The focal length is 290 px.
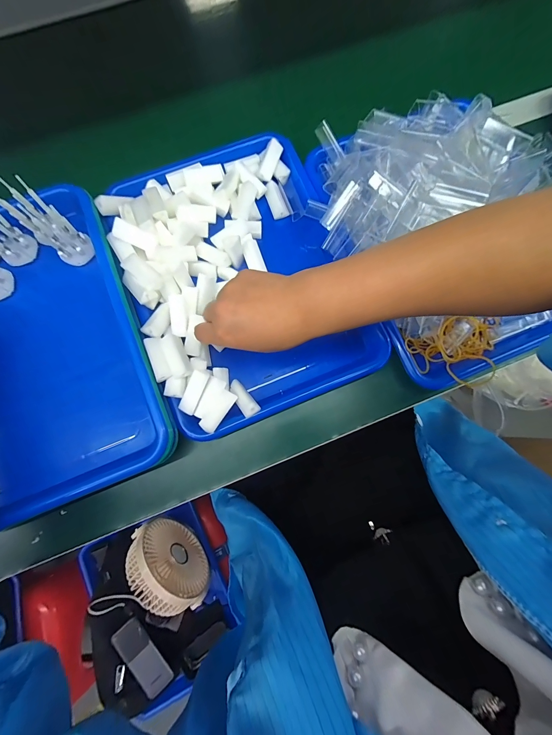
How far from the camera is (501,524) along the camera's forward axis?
0.646 ft

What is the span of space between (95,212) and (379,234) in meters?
0.318

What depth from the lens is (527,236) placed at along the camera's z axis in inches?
6.99

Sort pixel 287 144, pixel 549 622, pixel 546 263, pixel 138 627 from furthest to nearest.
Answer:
pixel 138 627 → pixel 287 144 → pixel 546 263 → pixel 549 622

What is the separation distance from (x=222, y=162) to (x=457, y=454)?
1.427 ft

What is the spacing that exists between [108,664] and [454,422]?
2.418 feet

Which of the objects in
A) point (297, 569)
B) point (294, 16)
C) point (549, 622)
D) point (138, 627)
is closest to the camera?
point (549, 622)

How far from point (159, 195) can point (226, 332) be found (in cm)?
21.3

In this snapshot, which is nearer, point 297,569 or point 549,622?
point 549,622

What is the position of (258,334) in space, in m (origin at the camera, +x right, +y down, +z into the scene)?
(-0.015, -0.028, 0.247)

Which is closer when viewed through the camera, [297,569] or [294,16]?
[297,569]

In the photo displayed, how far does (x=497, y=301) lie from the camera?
19.9 centimetres

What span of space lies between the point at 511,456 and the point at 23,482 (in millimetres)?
522

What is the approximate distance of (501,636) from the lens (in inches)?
6.23

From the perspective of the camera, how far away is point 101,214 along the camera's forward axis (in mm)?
337

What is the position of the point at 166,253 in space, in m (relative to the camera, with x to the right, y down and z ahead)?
(-0.122, -0.127, 0.323)

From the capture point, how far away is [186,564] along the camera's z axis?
0.515 m

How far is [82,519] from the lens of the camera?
36.0 centimetres

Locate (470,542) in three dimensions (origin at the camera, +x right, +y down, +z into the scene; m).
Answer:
(0.135, 0.122, 0.201)

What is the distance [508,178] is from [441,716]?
1.459 ft

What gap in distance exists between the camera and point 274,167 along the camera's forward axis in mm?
370

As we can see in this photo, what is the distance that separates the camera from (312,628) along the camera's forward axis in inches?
7.58

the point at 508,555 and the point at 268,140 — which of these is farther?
the point at 268,140
